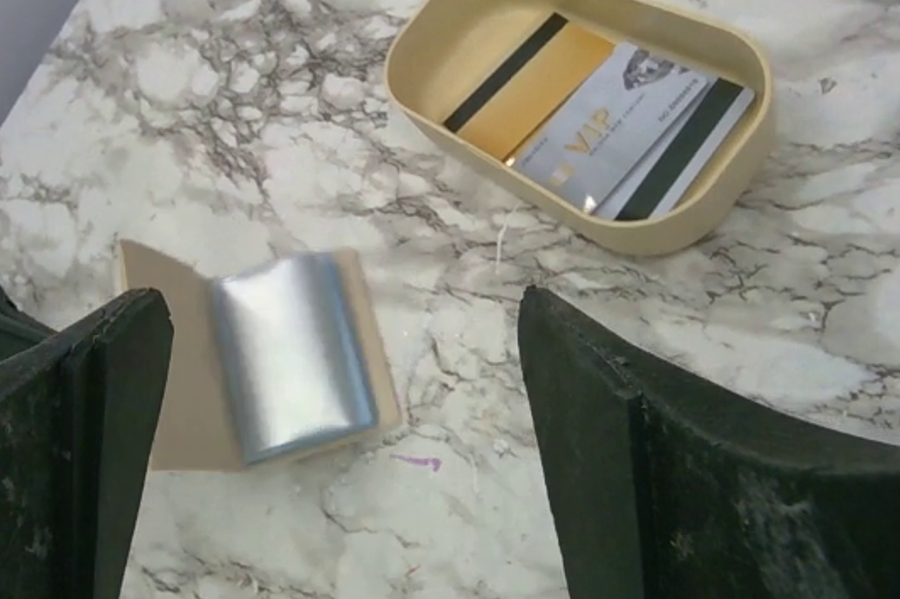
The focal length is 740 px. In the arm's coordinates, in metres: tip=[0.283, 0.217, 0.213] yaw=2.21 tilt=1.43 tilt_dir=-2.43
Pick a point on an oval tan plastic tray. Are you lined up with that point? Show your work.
Oval tan plastic tray: pixel (484, 12)
Going straight down, the gripper lands at: (600, 476)
Error right in the picture ~ -0.017 m
Error up in the picture ~ 0.253 m
Picture right, in the arm's axes = (cos(yaw), sin(yaw)) = (cos(2.21), sin(2.21)) = (-0.597, 0.803)
Picture up, in the arm's axes = (-sin(yaw), cos(yaw)) = (-0.803, -0.597)
Move = error right * picture right + error up * picture up = -0.017 * (-0.597, 0.803) + 0.253 * (-0.803, -0.597) = (-0.193, -0.165) m
New position = tip + move = (0.283, 0.217) + (-0.193, -0.165) = (0.090, 0.052) m
Distance to move = sqrt((-0.193)**2 + (-0.165)**2) = 0.254 m
Lined up (within 0.02 m)? 0.254 >= 0.02, so no
